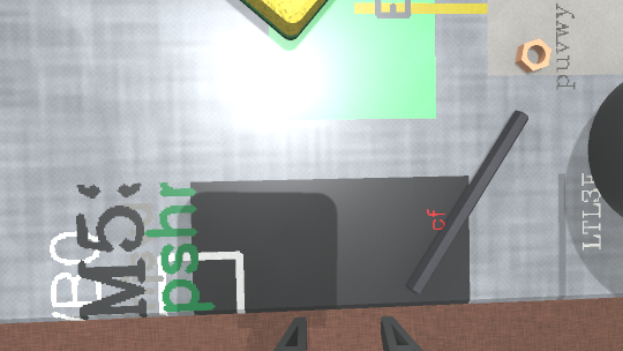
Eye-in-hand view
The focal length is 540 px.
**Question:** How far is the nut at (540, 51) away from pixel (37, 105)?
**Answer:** Approximately 6.7 inches.

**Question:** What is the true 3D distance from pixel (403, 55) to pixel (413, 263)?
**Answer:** Approximately 2.8 inches.

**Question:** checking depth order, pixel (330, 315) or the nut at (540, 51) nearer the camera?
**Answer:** The nut at (540, 51).

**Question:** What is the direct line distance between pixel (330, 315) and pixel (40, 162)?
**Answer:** Approximately 29.1 inches.

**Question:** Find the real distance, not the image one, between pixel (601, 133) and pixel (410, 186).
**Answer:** Approximately 2.6 inches.

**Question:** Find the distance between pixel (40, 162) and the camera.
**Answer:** Approximately 7.0 inches.

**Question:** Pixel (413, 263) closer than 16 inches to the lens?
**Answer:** Yes.

